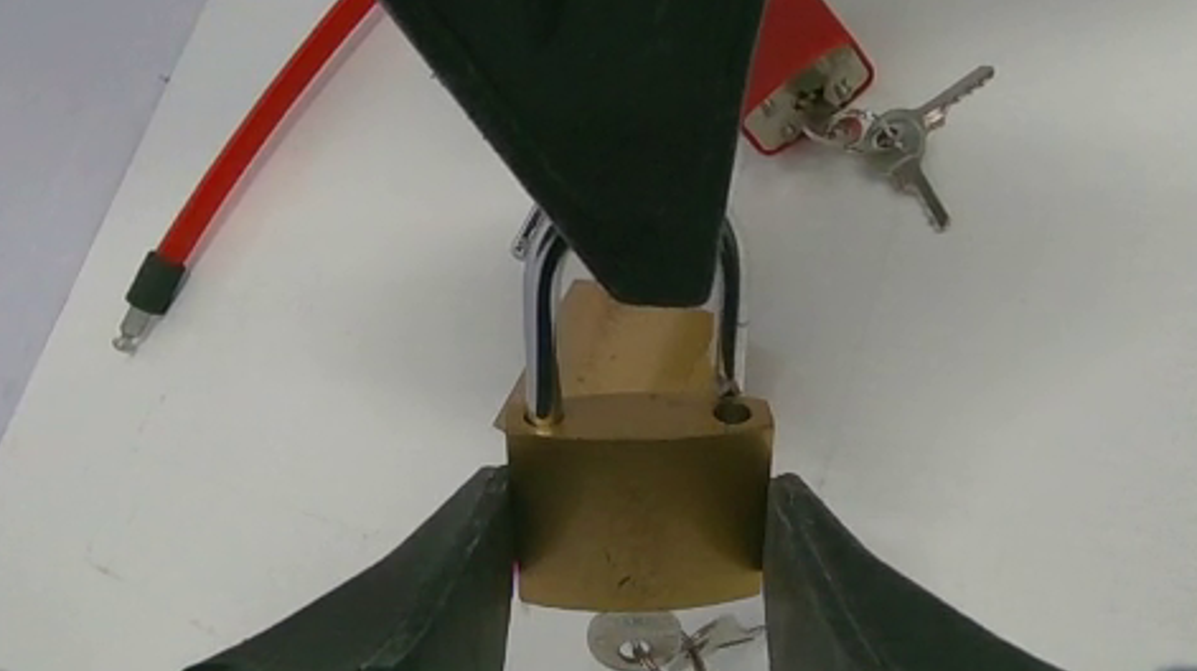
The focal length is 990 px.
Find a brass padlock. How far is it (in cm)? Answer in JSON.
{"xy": [639, 448], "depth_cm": 13.3}
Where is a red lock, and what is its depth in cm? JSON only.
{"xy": [806, 72], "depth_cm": 23.0}
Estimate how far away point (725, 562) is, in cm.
14.3
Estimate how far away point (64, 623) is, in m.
0.402
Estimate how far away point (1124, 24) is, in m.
0.202
